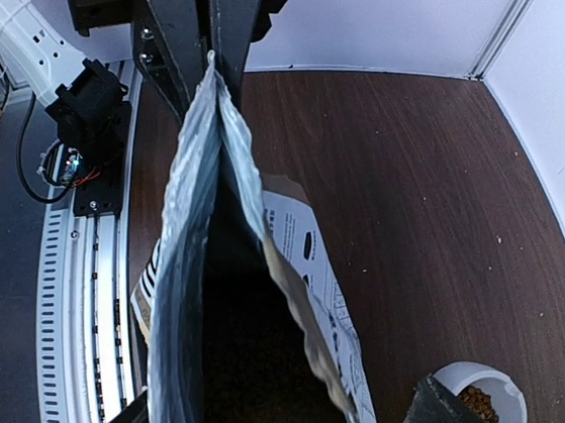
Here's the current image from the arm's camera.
The 3D distance between point (x=425, y=230) and point (x=310, y=89) comes to 29.5 centimeters.
Comparing point (x=317, y=200) with point (x=454, y=101), the object at greater depth is point (x=454, y=101).
The depth of point (x=64, y=121) is 32.1 centimeters.
